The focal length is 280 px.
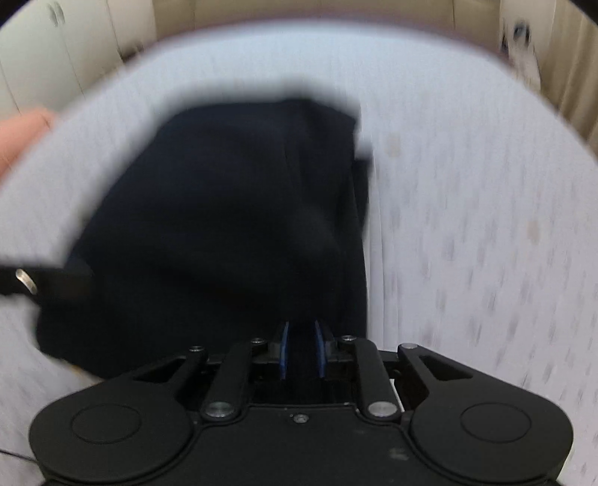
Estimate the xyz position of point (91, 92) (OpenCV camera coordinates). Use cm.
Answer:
(-68.9, -55.5, 58.2)

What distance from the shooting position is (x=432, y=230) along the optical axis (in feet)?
0.754

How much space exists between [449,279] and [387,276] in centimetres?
5.4

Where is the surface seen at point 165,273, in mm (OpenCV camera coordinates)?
(-83, 7, 155)

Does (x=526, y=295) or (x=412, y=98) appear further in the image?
(x=412, y=98)

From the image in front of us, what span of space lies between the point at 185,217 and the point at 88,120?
55.9cm

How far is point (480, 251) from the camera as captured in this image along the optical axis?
0.711ft

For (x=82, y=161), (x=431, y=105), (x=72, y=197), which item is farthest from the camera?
(x=431, y=105)

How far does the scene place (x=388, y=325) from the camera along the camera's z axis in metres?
0.183

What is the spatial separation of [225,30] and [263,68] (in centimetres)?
72.5

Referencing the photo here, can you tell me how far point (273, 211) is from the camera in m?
0.162

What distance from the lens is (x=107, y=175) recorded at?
28.9cm

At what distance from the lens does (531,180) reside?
282 millimetres

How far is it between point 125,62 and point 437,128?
6.293 ft

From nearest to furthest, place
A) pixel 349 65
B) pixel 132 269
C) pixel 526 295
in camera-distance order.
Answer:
pixel 132 269
pixel 526 295
pixel 349 65

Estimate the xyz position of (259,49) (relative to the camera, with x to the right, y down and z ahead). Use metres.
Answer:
(-0.116, -0.577, 0.585)

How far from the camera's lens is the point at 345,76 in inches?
17.37

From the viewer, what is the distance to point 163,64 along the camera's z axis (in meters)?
0.600

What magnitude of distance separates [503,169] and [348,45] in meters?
0.592

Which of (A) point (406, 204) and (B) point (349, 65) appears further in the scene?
(B) point (349, 65)

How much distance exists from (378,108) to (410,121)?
0.175ft

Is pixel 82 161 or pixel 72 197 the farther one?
pixel 82 161

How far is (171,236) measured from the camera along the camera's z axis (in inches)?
6.34
